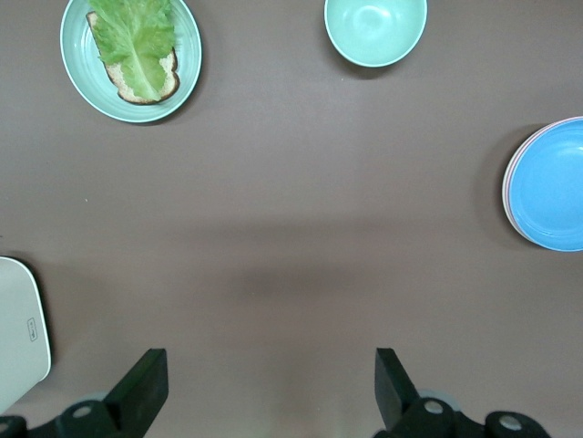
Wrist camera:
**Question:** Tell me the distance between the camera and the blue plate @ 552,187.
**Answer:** About 0.541 metres.

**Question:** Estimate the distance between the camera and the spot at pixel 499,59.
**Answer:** About 0.515 metres.

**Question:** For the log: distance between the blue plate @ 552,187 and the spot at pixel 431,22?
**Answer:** About 0.311 metres.

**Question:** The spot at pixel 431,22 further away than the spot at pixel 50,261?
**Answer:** No.

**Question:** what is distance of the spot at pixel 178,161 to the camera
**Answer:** About 0.549 metres.

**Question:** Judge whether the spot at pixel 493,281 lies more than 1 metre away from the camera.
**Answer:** No.

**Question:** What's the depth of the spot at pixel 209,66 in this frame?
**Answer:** About 0.521 metres.

